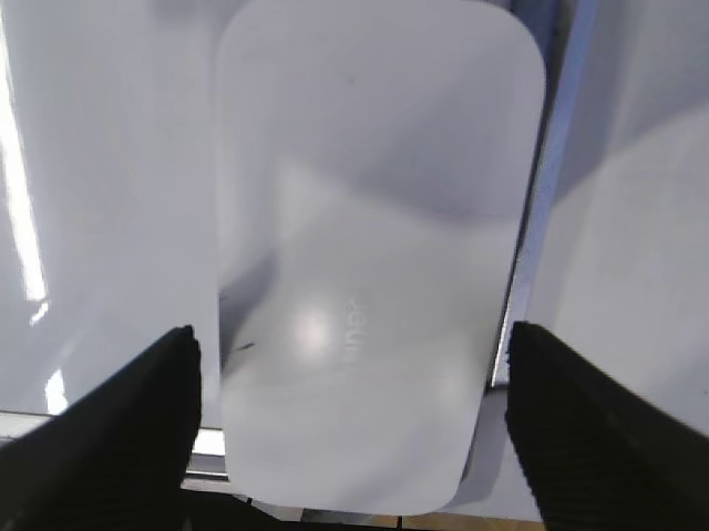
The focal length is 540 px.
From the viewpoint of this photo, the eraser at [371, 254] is 11cm away.
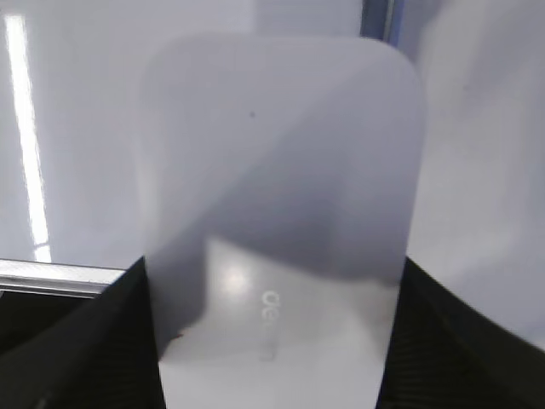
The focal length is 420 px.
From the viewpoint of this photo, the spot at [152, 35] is 20cm away.
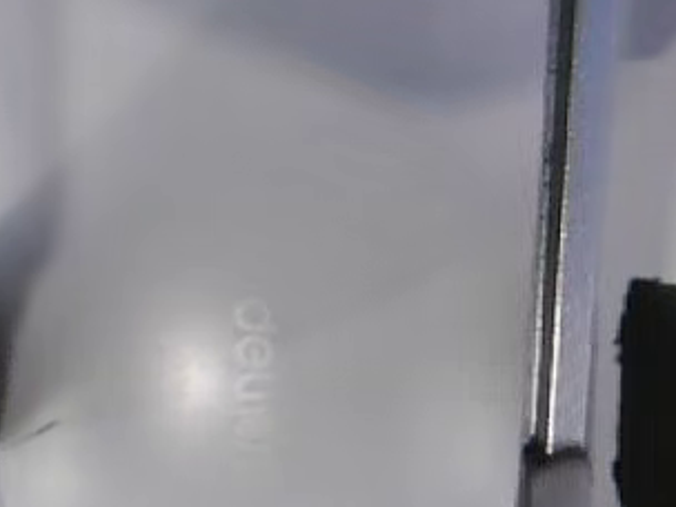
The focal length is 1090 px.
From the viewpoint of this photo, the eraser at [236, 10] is 11cm away.
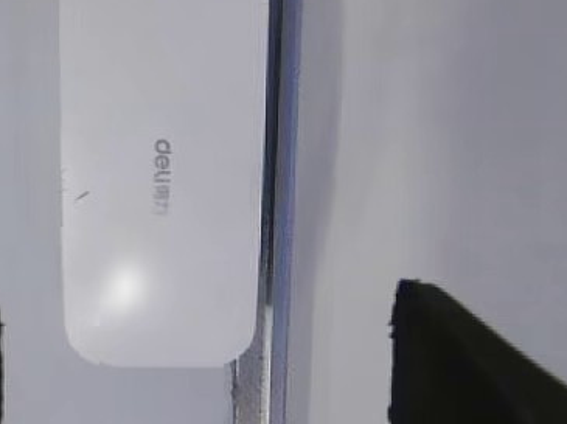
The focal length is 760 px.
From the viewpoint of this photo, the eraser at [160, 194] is 24cm away.
